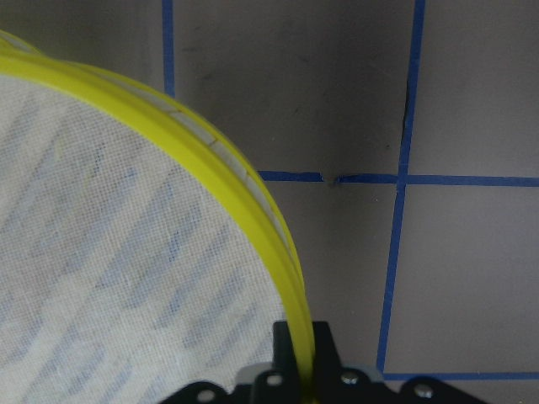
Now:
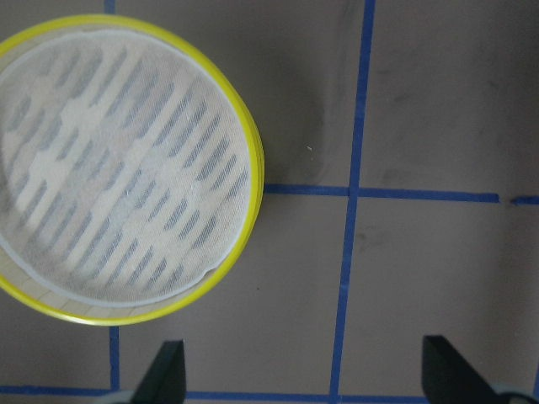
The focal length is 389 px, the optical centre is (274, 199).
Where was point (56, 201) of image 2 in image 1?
out of view
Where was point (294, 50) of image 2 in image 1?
[94, 29]
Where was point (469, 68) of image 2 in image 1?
[277, 45]
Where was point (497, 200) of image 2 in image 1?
[320, 179]
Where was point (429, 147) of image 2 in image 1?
[245, 127]
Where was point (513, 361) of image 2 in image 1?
[351, 337]
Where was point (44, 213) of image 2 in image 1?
out of view
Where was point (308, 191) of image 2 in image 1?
hidden
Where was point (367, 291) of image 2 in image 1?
hidden
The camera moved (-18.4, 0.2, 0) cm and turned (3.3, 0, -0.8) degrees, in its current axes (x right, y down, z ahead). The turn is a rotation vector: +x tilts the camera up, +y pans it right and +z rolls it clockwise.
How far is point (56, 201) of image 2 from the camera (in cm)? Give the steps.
Match in image 1: out of view, so can't triangulate
Depth by eye ≈ 30.2 cm
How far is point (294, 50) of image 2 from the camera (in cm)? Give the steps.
Match in image 1: (94, 29)
Lens distortion: small
Corrected for the turn = (94, 29) rotated by (-3.3, 0, 0.8) degrees = (100, 53)
Shift in x = 100 − 294 = -194 px
Pixels from centre = 100 − 274 = -174 px
Depth = (focal length × move right − pixels from centre × move ahead) / shift = (389 × (-18.4) − (-174) × 0) / (-194) = (-7157.6 − 0) / (-194) = -7157.6 / (-194) = 36.9 cm
